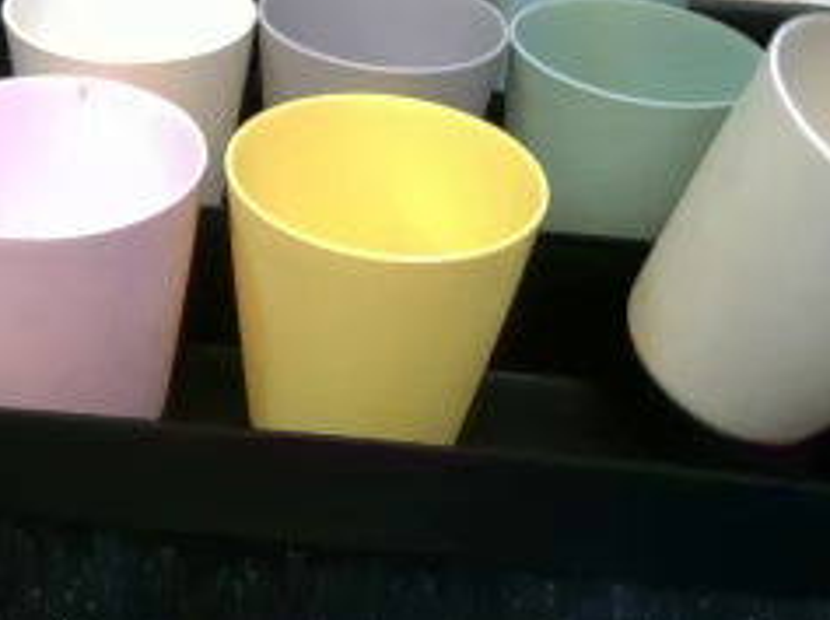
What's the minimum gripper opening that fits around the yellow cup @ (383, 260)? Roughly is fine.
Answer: 7 centimeters.
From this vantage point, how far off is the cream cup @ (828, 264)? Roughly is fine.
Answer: 24 centimeters.
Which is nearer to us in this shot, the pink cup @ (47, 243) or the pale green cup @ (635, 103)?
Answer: The pink cup.
